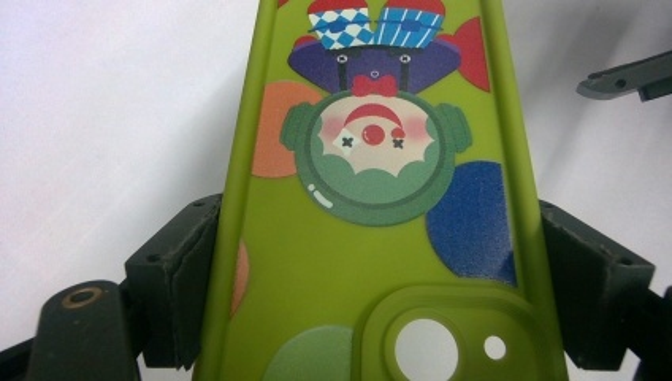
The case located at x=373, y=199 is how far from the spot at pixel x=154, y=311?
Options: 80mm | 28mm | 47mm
47mm
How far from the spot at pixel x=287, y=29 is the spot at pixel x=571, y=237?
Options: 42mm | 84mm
84mm
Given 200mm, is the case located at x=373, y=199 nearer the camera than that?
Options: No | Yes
Yes
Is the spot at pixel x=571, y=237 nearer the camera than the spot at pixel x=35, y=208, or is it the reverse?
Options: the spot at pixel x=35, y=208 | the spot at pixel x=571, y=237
the spot at pixel x=571, y=237
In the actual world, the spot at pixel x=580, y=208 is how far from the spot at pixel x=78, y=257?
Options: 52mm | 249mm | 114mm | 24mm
249mm
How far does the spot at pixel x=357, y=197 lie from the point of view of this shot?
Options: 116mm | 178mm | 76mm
76mm
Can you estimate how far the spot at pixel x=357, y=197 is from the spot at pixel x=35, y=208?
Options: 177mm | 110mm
177mm
